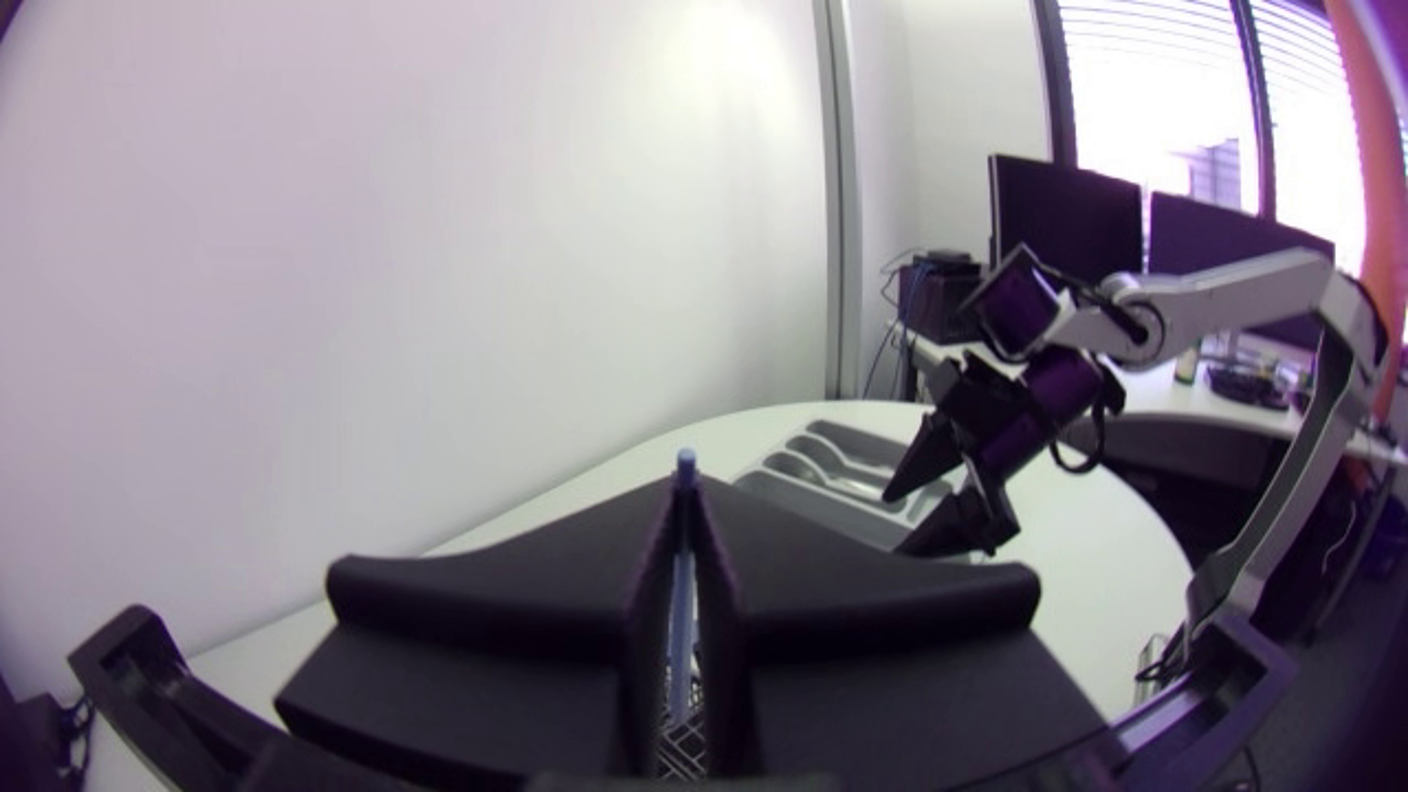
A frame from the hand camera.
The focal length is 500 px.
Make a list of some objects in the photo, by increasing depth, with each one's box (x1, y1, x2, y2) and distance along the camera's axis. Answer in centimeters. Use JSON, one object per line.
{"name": "gray cutlery tray", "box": [733, 420, 953, 552], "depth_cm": 75.7}
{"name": "black computer monitor", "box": [988, 154, 1144, 284], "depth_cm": 99.9}

